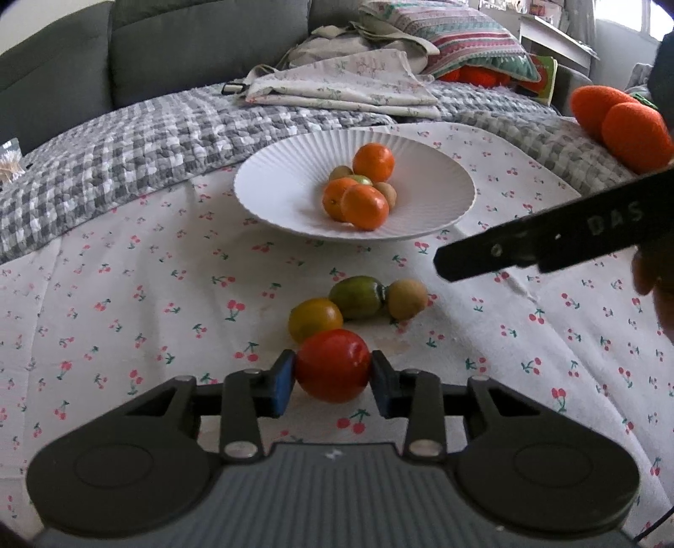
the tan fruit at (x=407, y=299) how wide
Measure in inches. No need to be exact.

1 inch.

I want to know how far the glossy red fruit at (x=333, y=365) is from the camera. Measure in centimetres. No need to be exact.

13 centimetres.

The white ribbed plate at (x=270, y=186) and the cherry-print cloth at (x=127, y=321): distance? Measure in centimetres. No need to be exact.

17 centimetres.

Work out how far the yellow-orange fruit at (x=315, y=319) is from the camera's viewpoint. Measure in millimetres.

177 millimetres.

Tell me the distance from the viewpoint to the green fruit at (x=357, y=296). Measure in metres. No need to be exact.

0.19 metres.

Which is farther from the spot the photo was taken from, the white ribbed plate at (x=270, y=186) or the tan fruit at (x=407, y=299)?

The white ribbed plate.

